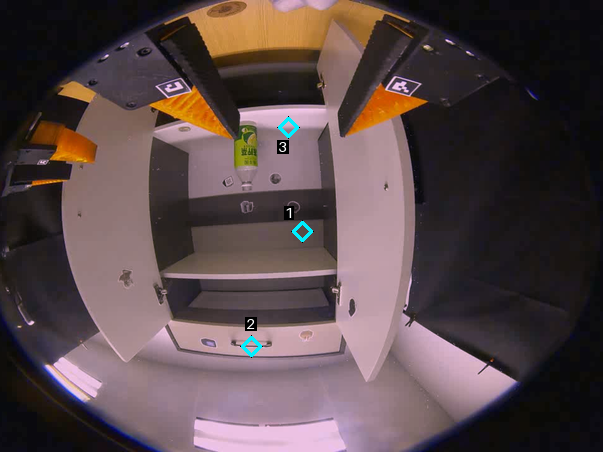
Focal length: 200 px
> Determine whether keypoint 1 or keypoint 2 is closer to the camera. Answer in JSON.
{"estimate": "keypoint 2"}
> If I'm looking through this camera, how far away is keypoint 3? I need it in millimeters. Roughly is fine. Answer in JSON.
{"estimate_mm": 524}
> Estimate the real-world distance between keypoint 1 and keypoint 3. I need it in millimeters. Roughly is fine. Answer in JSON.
{"estimate_mm": 384}
